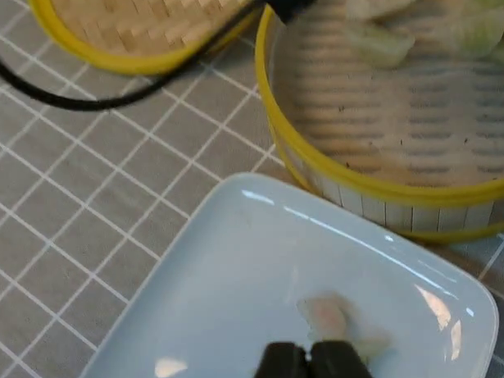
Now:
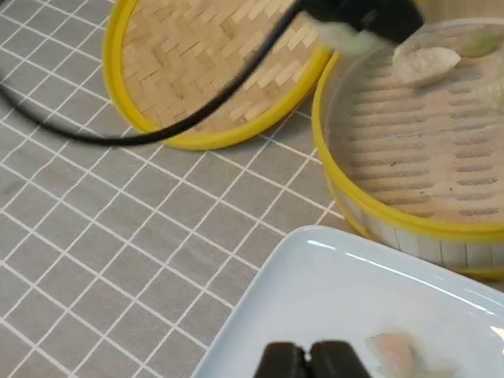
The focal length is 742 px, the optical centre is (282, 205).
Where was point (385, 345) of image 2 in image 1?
[318, 311]
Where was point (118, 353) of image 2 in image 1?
[29, 302]
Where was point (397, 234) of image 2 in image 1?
[340, 190]
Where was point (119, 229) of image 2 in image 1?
[35, 160]
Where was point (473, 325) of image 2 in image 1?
[413, 295]
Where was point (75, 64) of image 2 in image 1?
out of view
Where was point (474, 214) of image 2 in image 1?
[424, 172]
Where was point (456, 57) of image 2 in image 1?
out of view
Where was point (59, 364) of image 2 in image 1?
out of view
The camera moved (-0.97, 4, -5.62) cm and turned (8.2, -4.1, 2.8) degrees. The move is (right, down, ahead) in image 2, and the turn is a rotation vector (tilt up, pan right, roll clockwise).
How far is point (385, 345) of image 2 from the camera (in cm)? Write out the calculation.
In image 1: (318, 311)
Lens distortion: small
Corrected for the turn = (318, 311) rotated by (-8.2, 4.1, -2.8) degrees = (382, 420)
Parallax in y = 420 - 345 = 75 px
Pixels from centre = 420 - 205 = 215 px
Depth = (focal length * move down - pixels from centre * move ahead) / parallax = (742 * 4 - 215 * (-5.62)) / 75 = (2968 - (-1208.3)) / 75 = 4176.3 / 75 = 55.7 cm
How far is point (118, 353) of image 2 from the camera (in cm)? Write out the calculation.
In image 1: (29, 302)
Lens distortion: small
Corrected for the turn = (29, 302) rotated by (-8.2, 4.1, -2.8) degrees = (88, 421)
Parallax in y = 421 - 353 = 68 px
Pixels from centre = 421 - 205 = 216 px
Depth = (focal length * move down - pixels from centre * move ahead) / parallax = (742 * 4 - 216 * (-5.62)) / 68 = (2968 - (-1213.92)) / 68 = 4181.92 / 68 = 61.5 cm
